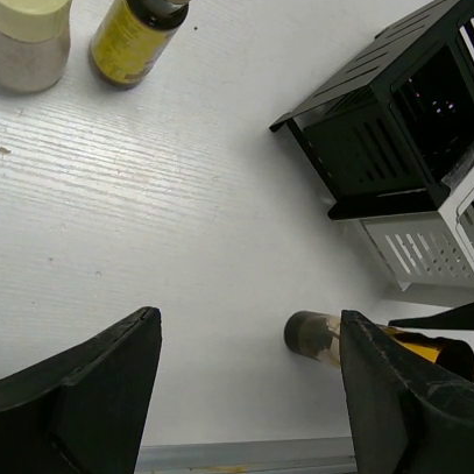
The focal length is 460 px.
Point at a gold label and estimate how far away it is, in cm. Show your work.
Location: (127, 47)
Edges: (101, 23), (155, 60)
Apparent size = sqrt((155 - 101)**2 + (60 - 23)**2) = 65 px
Real size ~ 4.0 cm
Depth = focal length * real size / apparent size = 460 * 4.0 / 65 = 28.3 cm
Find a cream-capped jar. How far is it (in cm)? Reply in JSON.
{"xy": [15, 22], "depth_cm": 22.9}
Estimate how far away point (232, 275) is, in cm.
40.1
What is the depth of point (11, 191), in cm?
31.4
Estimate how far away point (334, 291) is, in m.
0.458
